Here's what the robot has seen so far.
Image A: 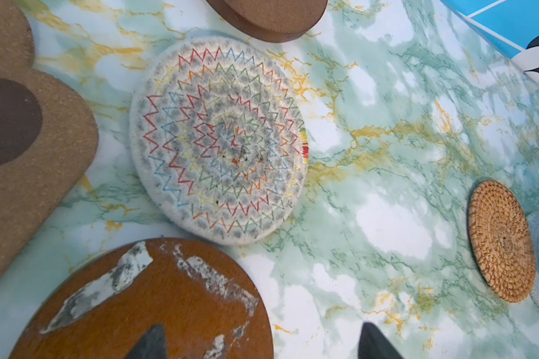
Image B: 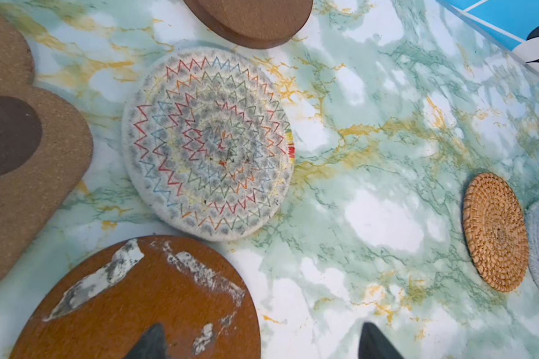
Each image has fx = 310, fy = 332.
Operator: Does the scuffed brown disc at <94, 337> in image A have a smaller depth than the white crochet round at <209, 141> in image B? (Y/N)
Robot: Y
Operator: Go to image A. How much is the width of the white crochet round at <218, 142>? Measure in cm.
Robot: 10.3 centimeters
